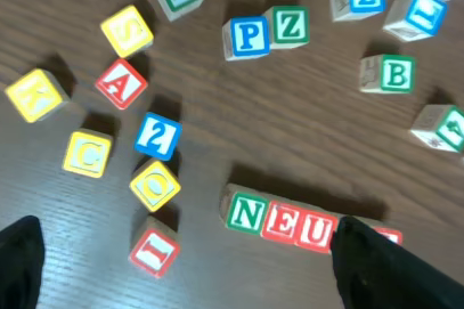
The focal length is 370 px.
Relative to the camera, the yellow cube at (128,32) sits at a depth of 11.0 inches.
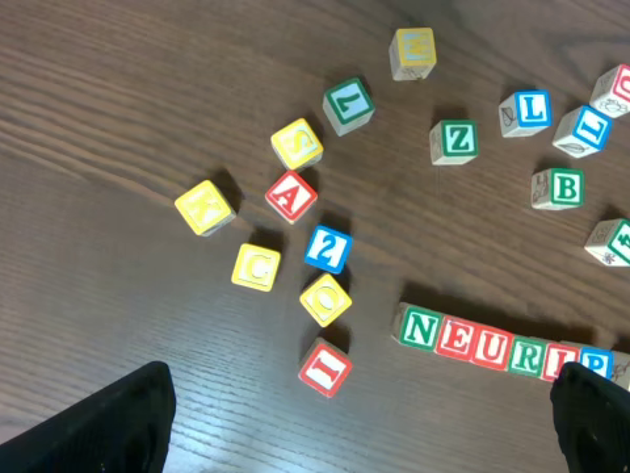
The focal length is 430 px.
Relative to the camera, the yellow cube at (326,301) sits at a depth of 12.6 inches.
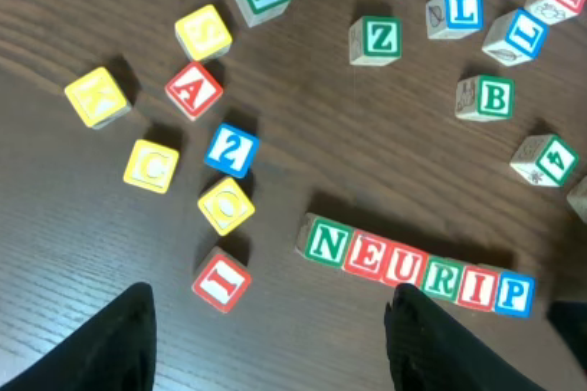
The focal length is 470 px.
Relative to the camera, the blue-lettered cube at (515,38) sits at a depth of 14.1 inches.
